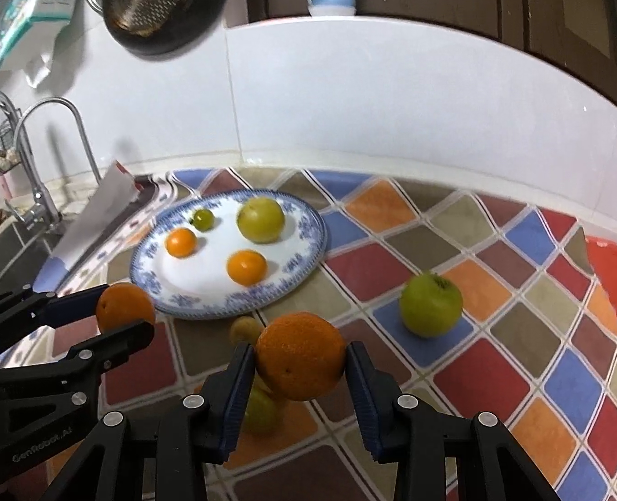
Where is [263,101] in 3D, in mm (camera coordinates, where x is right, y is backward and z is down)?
(-57, -328, -196)

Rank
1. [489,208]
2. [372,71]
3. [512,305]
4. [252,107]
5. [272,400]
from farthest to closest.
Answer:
1. [252,107]
2. [489,208]
3. [372,71]
4. [512,305]
5. [272,400]

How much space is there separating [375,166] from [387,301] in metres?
0.191

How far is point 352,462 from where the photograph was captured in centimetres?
13.1

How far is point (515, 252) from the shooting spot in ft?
0.913

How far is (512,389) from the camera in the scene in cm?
15.3

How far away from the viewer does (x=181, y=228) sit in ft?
0.924

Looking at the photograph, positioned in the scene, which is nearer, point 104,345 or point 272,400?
point 104,345

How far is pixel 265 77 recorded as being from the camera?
0.306m

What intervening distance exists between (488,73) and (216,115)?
0.362 meters

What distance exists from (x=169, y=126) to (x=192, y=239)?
0.226 meters

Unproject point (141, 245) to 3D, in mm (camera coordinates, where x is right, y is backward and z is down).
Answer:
(-197, -291, -9)

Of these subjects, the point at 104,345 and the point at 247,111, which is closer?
the point at 104,345

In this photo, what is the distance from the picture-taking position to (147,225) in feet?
1.152

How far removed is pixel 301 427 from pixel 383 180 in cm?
28.4

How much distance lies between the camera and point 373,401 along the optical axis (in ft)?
0.240

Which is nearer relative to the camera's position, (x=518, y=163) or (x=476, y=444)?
(x=476, y=444)

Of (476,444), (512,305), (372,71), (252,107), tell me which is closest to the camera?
(476,444)

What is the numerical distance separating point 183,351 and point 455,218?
329mm

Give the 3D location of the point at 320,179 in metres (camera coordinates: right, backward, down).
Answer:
(0.015, -0.349, -0.091)

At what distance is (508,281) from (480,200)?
11.4 cm

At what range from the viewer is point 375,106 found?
1.000ft

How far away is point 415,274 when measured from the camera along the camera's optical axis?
25.6 centimetres
